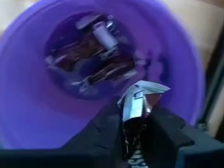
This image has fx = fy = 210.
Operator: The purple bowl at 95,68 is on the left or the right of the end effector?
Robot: Left.
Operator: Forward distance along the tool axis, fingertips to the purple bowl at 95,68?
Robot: 119 mm.
